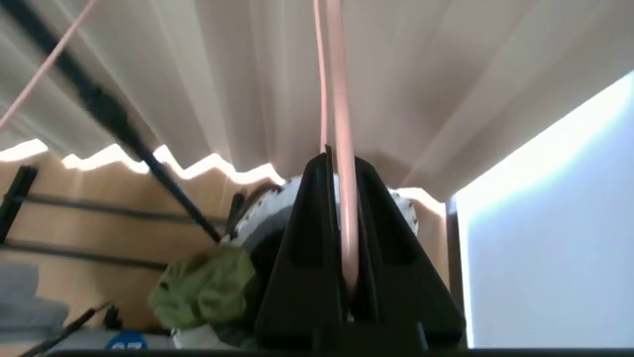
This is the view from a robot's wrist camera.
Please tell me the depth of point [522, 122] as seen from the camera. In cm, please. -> Depth: 69.4 centimetres.
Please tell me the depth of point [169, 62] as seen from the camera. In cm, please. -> Depth: 66.0 centimetres.
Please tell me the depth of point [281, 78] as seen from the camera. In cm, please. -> Depth: 72.2 centimetres.
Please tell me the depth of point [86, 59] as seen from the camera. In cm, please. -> Depth: 65.7 centimetres.
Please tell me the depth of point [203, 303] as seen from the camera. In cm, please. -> Depth: 56.0 centimetres.
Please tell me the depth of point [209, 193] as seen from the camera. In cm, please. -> Depth: 106.5 centimetres.
